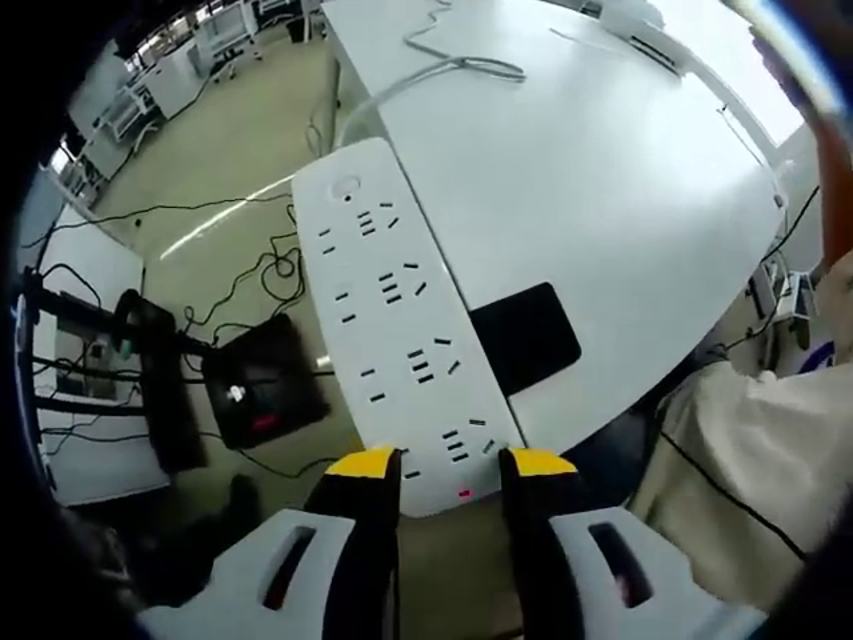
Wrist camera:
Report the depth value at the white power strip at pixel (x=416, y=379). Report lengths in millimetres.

Close to 129 millimeters.

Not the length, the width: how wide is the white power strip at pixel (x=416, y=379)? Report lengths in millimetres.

My estimate is 71 millimeters.

